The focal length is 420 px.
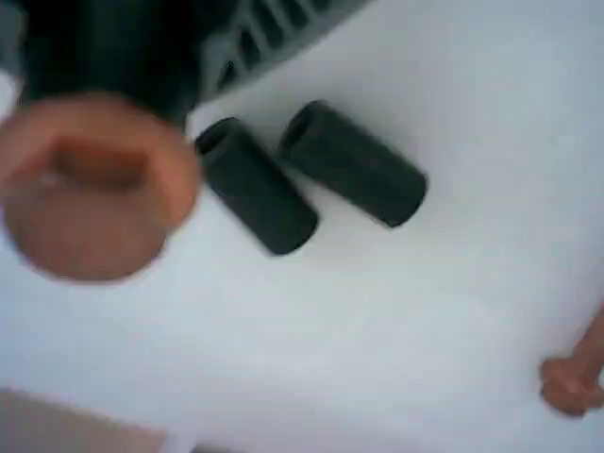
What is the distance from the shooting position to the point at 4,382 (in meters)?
0.195

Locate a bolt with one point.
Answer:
(95, 184)

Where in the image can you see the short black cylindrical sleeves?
(354, 177)
